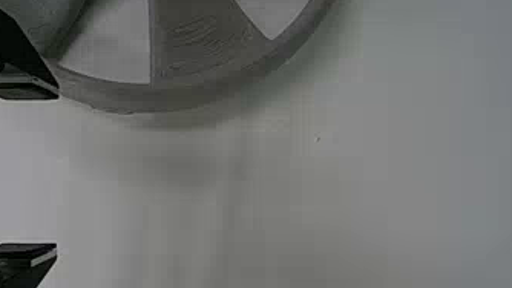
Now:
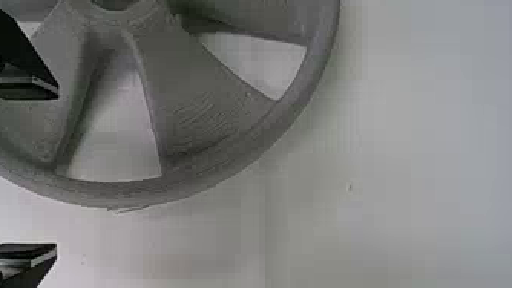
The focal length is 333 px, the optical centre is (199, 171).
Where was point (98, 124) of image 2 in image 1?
[97, 25]
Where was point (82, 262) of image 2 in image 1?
[58, 157]
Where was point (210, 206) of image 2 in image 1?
[189, 128]
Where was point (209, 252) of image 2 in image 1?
[179, 169]
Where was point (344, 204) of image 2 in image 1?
[309, 151]
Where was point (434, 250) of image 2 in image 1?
[374, 206]
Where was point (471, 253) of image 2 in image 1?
[403, 214]
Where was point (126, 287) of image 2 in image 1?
[97, 187]
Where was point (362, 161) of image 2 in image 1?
[334, 116]
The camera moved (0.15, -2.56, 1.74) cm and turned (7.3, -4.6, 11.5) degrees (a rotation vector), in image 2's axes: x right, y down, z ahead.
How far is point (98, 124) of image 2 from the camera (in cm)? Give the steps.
In image 1: (97, 25)
Lens distortion: small
Without the rotation = (97, 25) rotated by (-7.3, 4.6, -11.5) degrees = (108, 94)
Shift in y = 94 − 124 = -30 px
Pixels from centre = 94 − 171 = -77 px
Depth = (focal length × move down − pixels from centre × move ahead) ÷ shift = (333 × (-2.56) − (-77) × 1.74) ÷ (-30) = (-852.48 − (-133.98)) ÷ (-30) = -718.5 ÷ (-30) = 23.9 cm
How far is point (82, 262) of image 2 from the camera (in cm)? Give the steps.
In image 1: (58, 157)
Lens distortion: small
Without the rotation = (58, 157) rotated by (-7.3, 4.6, -11.5) degrees = (92, 224)
Shift in y = 224 − 262 = -38 px
Pixels from centre = 224 − 171 = 53 px
Depth = (focal length × move down − pixels from centre × move ahead) ÷ shift = (333 × (-2.56) − 53 × 1.74) ÷ (-38) = (-852.48 − 92.22) ÷ (-38) = -944.7 ÷ (-38) = 24.9 cm
